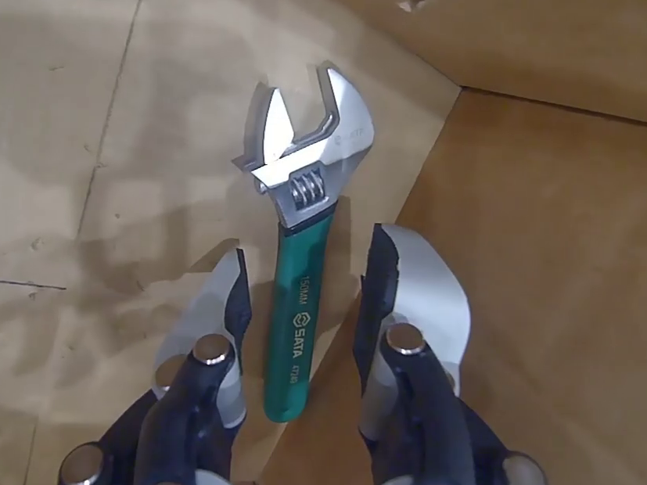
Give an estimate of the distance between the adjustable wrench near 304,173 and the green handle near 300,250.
1.1 inches
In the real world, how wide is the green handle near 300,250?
0.7 inches
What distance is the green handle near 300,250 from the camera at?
5.1 inches
